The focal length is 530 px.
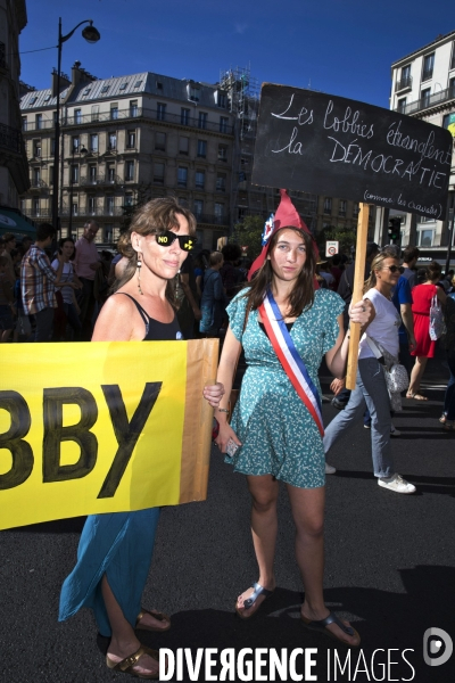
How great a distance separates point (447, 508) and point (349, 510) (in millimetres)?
777

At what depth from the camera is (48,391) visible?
2.02 meters

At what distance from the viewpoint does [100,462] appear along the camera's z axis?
211 centimetres

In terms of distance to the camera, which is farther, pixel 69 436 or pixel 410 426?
pixel 410 426

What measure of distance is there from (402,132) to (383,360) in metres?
1.92

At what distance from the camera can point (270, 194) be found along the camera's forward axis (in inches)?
2586

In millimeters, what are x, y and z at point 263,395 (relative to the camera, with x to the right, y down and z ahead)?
(162, 245, 2398)

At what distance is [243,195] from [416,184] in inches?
2478

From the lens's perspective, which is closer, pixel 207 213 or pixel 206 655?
pixel 206 655

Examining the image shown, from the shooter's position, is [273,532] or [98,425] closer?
[98,425]

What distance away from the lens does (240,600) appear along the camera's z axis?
2.59 metres

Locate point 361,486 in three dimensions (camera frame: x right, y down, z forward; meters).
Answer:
(1.08, 1.18, 4.29)

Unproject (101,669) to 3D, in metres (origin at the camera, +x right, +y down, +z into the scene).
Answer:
(-0.52, 1.36, 2.19)

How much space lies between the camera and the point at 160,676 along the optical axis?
7.14 feet

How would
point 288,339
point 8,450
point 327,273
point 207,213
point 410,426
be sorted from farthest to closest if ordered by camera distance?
1. point 207,213
2. point 327,273
3. point 410,426
4. point 288,339
5. point 8,450

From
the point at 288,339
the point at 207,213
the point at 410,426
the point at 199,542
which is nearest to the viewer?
the point at 288,339

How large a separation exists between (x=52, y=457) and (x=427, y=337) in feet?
22.1

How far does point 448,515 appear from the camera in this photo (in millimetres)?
3850

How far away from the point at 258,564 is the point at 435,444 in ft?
11.3

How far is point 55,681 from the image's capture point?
213 centimetres

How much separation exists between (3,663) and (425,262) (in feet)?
160

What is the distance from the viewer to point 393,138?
292 cm

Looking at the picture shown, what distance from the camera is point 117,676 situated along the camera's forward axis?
2164mm
